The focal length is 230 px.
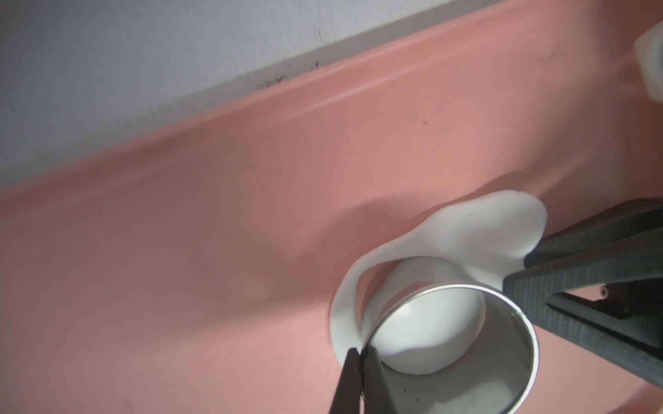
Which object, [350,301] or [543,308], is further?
[350,301]

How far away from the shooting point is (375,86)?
0.106 m

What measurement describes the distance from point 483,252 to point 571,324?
4.1 cm

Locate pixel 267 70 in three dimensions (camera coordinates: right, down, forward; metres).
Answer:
(-0.033, -0.059, 0.101)

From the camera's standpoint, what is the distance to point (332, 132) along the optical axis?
10.8 centimetres

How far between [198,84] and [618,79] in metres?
0.204

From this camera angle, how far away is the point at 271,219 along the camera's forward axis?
112 millimetres

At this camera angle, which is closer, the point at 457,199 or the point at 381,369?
the point at 381,369

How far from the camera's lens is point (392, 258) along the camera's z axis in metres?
0.122

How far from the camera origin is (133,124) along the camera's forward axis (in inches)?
3.85

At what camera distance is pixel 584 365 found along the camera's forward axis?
15.2cm

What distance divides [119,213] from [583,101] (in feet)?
0.752

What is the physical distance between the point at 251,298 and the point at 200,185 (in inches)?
2.24

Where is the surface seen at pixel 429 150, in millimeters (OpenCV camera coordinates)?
(42, -30, 114)

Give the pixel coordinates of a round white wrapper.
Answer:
[423, 333]

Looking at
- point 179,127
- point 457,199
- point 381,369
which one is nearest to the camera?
point 381,369

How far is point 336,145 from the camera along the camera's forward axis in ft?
0.357

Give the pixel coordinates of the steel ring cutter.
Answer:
(502, 304)

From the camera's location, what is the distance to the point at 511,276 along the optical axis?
105 mm
